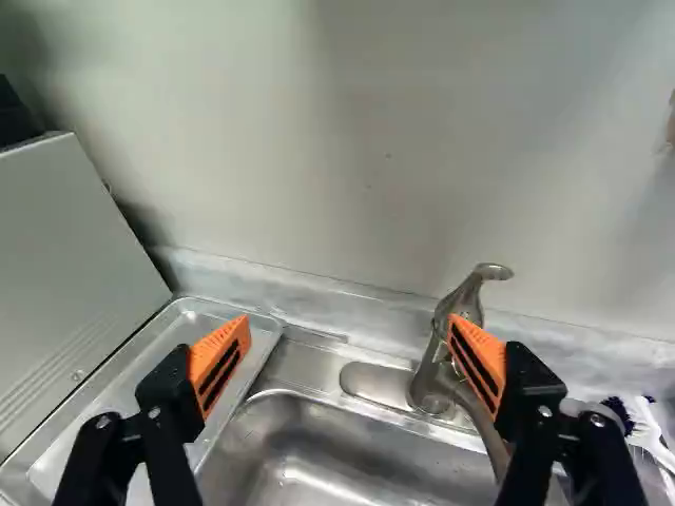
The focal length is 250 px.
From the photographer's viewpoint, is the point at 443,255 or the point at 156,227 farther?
the point at 156,227

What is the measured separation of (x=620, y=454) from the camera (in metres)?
0.084

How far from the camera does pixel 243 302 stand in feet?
1.529

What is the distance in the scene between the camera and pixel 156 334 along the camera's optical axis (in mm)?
430

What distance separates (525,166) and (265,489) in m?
0.589

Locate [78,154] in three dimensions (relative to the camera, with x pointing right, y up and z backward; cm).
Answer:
(-33.0, 13.5, -29.6)

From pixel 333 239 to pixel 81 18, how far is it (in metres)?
0.389

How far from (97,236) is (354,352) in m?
0.401

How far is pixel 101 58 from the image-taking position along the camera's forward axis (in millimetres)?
286

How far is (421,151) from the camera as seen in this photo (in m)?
0.259

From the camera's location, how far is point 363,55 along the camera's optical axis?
0.731 ft

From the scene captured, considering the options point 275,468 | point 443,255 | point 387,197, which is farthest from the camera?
point 275,468

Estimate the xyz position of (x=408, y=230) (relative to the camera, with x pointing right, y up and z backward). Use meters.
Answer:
(0.079, 0.043, -0.318)

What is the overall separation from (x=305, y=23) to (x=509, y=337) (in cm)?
43.4

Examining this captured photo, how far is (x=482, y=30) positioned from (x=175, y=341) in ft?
1.868

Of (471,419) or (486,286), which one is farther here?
(486,286)

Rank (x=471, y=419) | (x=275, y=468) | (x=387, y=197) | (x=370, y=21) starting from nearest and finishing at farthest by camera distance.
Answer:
(x=471, y=419) → (x=370, y=21) → (x=387, y=197) → (x=275, y=468)

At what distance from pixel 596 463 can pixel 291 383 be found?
0.348 meters

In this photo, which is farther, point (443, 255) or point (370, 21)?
point (443, 255)

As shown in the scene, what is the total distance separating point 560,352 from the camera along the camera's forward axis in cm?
33.4

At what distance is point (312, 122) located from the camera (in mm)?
271

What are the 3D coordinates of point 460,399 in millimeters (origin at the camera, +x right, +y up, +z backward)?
(96, -114, -210)

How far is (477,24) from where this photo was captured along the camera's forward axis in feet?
0.626
